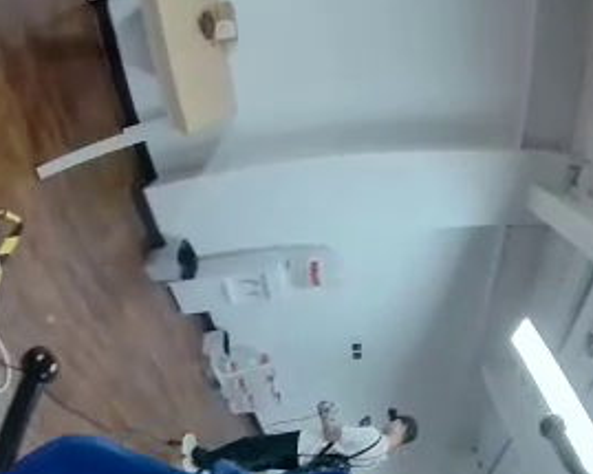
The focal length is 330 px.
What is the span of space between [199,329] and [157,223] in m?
1.043

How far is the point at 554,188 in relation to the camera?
2080 mm

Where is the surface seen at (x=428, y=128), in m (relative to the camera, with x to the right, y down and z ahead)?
(0.845, -0.758, 2.200)

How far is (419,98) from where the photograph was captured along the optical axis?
7.003 ft

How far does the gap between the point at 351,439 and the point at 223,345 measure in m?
1.536

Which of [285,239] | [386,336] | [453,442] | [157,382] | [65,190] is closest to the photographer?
[65,190]

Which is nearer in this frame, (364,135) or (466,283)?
(364,135)

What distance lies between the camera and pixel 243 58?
7.028 feet

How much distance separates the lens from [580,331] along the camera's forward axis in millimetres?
1808

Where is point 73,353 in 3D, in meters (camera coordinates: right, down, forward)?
(-1.065, 0.465, 1.386)

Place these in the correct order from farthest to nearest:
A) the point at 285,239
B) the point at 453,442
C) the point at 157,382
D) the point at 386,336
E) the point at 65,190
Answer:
the point at 453,442, the point at 386,336, the point at 285,239, the point at 157,382, the point at 65,190

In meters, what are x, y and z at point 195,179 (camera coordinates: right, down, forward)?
(-0.657, -0.388, 2.272)

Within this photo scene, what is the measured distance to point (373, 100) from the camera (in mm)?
2178

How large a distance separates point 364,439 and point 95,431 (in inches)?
61.54

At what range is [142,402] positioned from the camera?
1780 millimetres

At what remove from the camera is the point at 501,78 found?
1.992m

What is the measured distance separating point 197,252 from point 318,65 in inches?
58.43

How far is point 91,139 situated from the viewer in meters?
1.877

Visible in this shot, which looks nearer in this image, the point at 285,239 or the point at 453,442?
the point at 285,239

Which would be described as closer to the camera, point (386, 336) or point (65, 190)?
point (65, 190)

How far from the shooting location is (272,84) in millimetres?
2201

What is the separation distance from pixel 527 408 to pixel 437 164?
230.3cm

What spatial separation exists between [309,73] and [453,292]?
6.666ft
